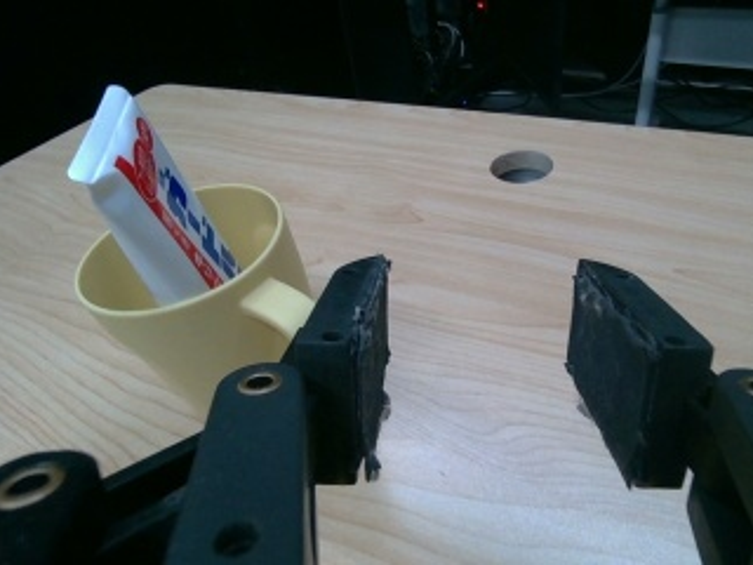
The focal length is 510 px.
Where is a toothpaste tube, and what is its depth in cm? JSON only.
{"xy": [170, 243], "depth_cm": 16.8}
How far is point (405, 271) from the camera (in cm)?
33.3
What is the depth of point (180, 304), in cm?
18.2
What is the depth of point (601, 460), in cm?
22.4
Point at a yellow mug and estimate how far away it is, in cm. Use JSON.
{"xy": [203, 335], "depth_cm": 19.2}
